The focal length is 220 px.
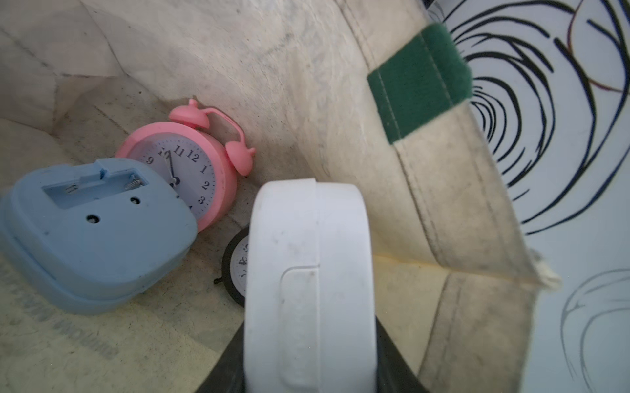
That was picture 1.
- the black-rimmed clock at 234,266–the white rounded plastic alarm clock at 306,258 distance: 18.3 cm
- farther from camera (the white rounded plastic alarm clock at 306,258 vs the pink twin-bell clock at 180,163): the pink twin-bell clock
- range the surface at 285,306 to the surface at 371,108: 10.2 cm
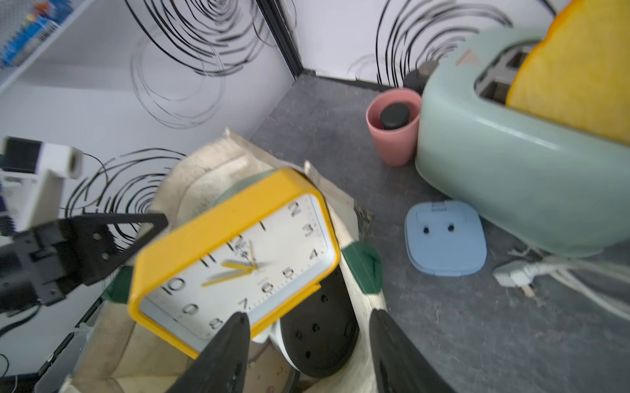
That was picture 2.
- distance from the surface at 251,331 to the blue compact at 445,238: 25.6 cm
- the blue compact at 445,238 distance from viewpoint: 28.9 cm
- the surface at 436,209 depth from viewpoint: 30.8 cm
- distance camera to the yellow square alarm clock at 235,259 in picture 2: 15.9 cm
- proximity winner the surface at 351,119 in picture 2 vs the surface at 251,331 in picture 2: the surface at 251,331 in picture 2
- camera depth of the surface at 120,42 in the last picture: 41.1 cm
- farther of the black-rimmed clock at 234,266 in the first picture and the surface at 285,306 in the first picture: the black-rimmed clock at 234,266 in the first picture
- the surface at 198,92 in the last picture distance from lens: 53.3 cm
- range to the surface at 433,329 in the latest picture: 28.5 cm
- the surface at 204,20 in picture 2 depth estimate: 48.6 cm
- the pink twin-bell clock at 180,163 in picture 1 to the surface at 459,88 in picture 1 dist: 22.7 cm
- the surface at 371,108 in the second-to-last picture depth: 12.0 cm
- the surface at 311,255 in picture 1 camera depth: 6.7 cm
